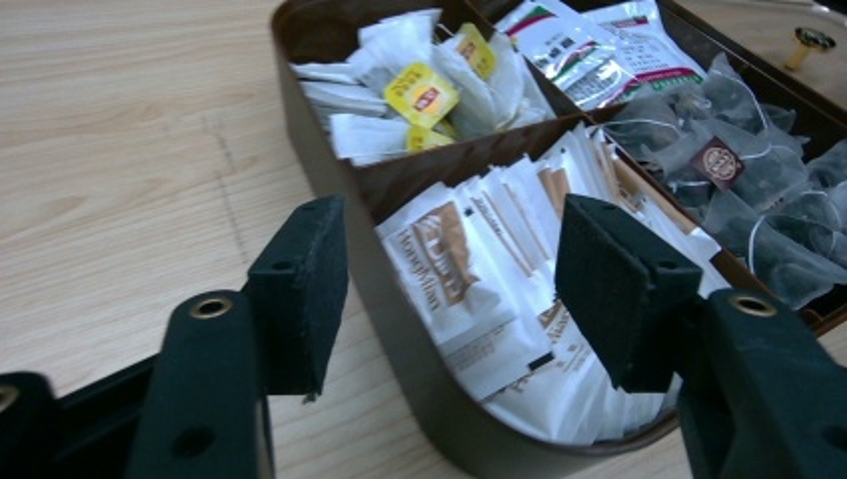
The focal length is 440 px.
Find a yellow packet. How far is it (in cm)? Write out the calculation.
Position in the image: (422, 94)
Edge pixels: (399, 73), (443, 117)
Size in pixels = sqrt((443 - 399)^2 + (117 - 73)^2) = 62 px
True size: about 3.2 cm
Depth = focal length * true size / size in pixels = 440 * 3.2 / 62 = 22.7 cm
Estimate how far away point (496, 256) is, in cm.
16.7
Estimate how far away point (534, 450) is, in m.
0.109
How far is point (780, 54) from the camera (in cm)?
39.5
